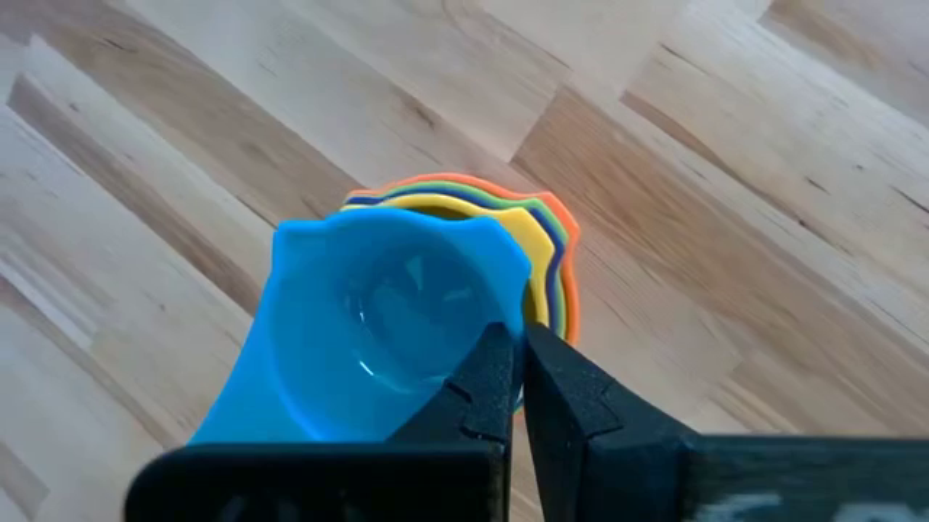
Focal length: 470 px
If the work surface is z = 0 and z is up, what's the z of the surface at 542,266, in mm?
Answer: 64 mm
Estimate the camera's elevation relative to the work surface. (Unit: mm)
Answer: 195 mm
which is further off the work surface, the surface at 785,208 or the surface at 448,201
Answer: the surface at 448,201
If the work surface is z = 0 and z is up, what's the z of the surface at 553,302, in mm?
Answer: 60 mm
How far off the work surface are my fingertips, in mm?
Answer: 89 mm
